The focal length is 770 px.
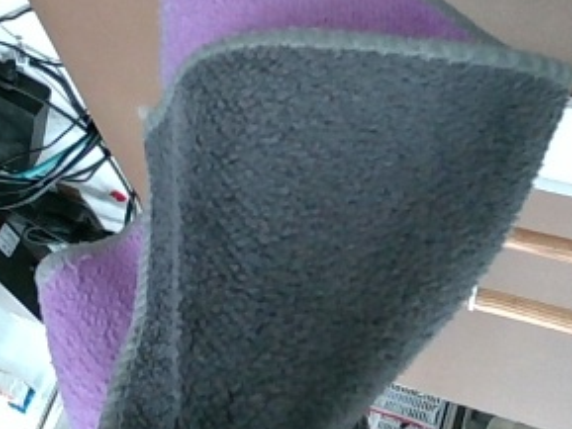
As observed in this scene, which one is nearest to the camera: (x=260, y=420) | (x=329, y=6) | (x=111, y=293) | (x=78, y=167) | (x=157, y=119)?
(x=260, y=420)

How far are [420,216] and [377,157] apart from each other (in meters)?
0.013

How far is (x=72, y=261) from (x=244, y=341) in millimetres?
84

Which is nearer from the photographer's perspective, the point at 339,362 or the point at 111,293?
the point at 339,362

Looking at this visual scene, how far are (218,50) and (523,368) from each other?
0.876 m

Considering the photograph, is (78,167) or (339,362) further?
(78,167)

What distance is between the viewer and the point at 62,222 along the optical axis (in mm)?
1014

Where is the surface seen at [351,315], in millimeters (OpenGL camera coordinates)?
(11, -17, -130)

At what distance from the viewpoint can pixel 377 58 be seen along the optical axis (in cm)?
12.9

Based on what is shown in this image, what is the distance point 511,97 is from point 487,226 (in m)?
0.023

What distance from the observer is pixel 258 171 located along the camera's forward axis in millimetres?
130

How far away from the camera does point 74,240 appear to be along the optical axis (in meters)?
1.022

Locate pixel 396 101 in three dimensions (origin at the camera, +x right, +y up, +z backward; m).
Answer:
(0.019, 0.019, -0.129)

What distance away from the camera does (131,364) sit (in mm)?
152

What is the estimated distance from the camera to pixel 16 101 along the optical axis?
78.9cm

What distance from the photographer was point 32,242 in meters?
1.051

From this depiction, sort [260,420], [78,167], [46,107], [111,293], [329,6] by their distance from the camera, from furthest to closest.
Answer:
1. [78,167]
2. [46,107]
3. [111,293]
4. [329,6]
5. [260,420]

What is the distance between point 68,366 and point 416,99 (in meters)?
0.115

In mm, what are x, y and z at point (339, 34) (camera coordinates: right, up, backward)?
(9, 31, -130)

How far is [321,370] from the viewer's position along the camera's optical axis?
12.9 centimetres

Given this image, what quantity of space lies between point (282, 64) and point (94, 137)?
2.374 ft

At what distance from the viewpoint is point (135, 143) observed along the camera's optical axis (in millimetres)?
789

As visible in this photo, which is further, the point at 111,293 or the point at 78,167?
the point at 78,167
